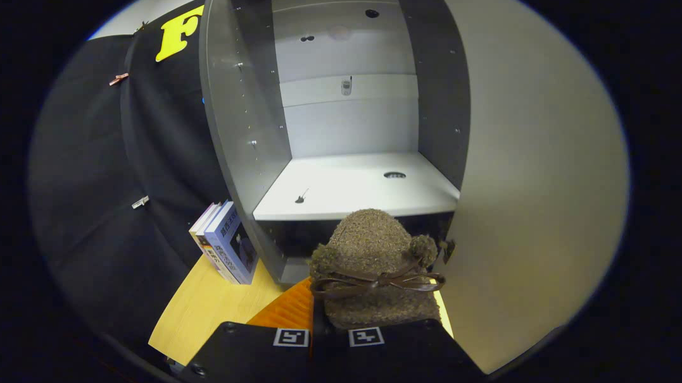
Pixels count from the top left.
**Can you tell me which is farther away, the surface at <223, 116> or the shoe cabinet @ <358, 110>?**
I think the shoe cabinet @ <358, 110>.

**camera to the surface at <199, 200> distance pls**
It's about 682 millimeters away.

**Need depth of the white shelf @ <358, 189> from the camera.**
It's roughly 360 millimeters from the lens.

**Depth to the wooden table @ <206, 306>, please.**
396 millimeters or so.

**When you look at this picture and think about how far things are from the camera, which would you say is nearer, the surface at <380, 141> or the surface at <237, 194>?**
That's the surface at <237, 194>.

